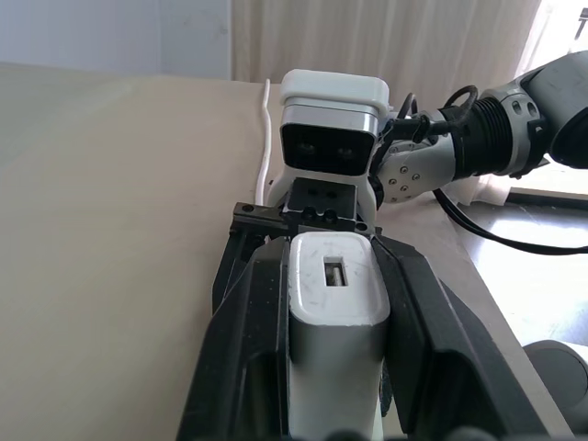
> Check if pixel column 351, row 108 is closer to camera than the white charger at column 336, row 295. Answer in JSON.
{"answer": false}
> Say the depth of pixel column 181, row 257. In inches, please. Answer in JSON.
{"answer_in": 9.4}
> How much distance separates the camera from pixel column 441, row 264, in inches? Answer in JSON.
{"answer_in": 10.3}
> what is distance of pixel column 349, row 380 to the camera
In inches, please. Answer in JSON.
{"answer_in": 3.2}
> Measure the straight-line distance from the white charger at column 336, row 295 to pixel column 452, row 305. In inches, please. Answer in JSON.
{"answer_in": 0.9}
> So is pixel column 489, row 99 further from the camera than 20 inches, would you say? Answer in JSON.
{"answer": false}
